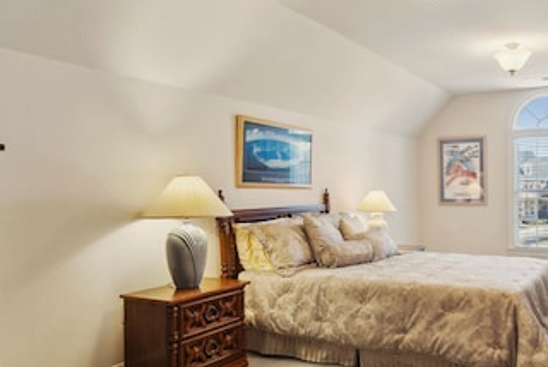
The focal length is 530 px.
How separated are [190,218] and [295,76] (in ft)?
5.33

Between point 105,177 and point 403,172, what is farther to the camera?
point 403,172

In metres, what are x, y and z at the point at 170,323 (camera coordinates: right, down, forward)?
(-0.58, 0.81, 3.25)

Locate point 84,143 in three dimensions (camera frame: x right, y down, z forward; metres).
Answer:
(-1.08, -0.24, 3.38)

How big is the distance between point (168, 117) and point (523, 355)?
9.26 ft

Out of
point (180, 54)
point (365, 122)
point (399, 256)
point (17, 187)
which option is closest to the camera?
point (17, 187)

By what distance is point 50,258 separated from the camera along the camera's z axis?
321 centimetres

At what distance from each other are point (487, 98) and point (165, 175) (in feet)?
16.2

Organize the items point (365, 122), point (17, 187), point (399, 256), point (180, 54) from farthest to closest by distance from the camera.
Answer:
point (365, 122) → point (399, 256) → point (180, 54) → point (17, 187)

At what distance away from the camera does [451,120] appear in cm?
725

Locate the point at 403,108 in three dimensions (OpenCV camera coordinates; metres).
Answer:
(1.66, -0.95, 6.50)

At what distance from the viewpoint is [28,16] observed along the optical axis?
9.70 ft

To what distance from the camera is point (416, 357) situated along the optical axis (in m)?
3.33

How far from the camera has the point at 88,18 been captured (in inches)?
124

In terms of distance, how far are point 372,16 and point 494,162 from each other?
379 centimetres

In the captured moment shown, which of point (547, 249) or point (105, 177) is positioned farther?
point (547, 249)

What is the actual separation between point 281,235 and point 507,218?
4.09m

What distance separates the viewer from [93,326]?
3.43m

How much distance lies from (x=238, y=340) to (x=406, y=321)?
3.86 ft

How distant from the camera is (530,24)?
13.3 feet

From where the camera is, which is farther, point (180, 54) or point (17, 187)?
point (180, 54)

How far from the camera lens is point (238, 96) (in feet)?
14.7

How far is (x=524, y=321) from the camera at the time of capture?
9.53ft
